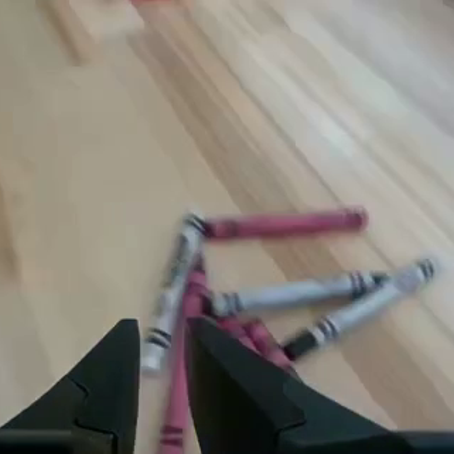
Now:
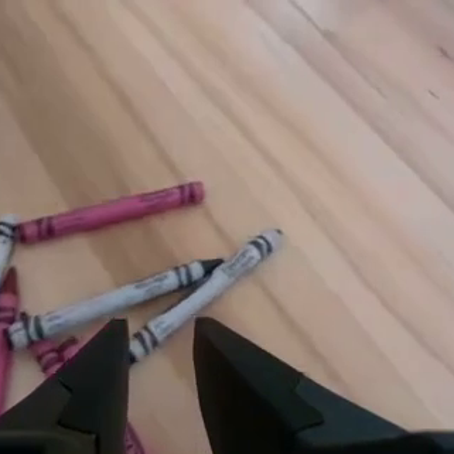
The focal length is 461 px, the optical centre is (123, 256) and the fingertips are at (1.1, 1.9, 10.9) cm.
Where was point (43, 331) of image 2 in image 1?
[241, 306]
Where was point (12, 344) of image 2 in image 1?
[213, 311]
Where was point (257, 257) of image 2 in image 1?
[421, 276]
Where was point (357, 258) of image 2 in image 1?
out of view
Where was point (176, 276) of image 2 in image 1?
[350, 281]
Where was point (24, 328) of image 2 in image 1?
[225, 300]
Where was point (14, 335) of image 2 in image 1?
[217, 304]
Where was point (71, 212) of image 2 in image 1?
[252, 217]
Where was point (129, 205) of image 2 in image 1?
[302, 219]
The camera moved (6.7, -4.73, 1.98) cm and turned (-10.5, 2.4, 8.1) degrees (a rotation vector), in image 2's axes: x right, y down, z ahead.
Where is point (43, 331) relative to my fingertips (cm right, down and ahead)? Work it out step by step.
In image 1: (241, 306)
Lens distortion: small
Corrected for the turn = (241, 306) rotated by (10.5, -2.4, -8.1) degrees = (221, 206)
Disparity in x = 221 - 43 = 178 px
Pixels from centre = 221 - 123 = 98 px
Depth = (focal length * move right - pixels from centre * move ahead) / disparity = (461 * 6.7 - 98 * 1.98) / 178 = (3088.7 - 194.04) / 178 = 2894.66 / 178 = 16.3 cm
Right of the camera = (x - centre x) * depth / focal length = (43 - 123) * 16.3 / 461 = -2.8 cm
Down from the camera = (y - centre y) * depth / focal length = (331 - 256) * 16.3 / 461 = 2.7 cm
Offset = (right, down, depth) - fingertips = (-2.8, 2.7, 16.3) - (1.1, 1.9, 10.9) = (-3.9, 0.8, 5.4) cm
If I closed now, would that point be between the fingertips? no
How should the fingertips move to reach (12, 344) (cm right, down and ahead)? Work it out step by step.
In image 1: (213, 311)
Lens distortion: small
Corrected for the turn = (213, 311) rotated by (10.5, -2.4, -8.1) degrees = (194, 215)
Disparity in x = 194 - 12 = 182 px
Pixels from centre = 194 - 123 = 71 px
Depth = (focal length * move right - pixels from centre * move ahead) / disparity = (461 * 6.7 - 71 * 1.98) / 182 = (3088.7 - 140.58) / 182 = 2948.12 / 182 = 16.2 cm
Right of the camera = (x - centre x) * depth / focal length = (12 - 123) * 16.2 / 461 = -3.9 cm
Down from the camera = (y - centre y) * depth / focal length = (344 - 256) * 16.2 / 461 = 3.1 cm
Offset = (right, down, depth) - fingertips = (-3.9, 3.1, 16.2) - (1.1, 1.9, 10.9) = (-5.0, 1.2, 5.3) cm
If I closed now, would that point be between the fingertips? no
